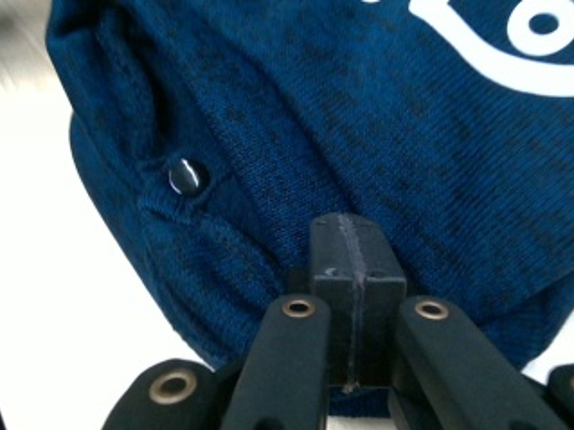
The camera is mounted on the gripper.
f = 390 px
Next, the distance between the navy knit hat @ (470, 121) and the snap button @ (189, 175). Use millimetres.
approximately 96 millimetres
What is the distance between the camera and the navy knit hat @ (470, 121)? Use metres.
approximately 0.099 metres
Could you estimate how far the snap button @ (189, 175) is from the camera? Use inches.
approximately 5.7 inches
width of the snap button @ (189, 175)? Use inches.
approximately 0.5 inches
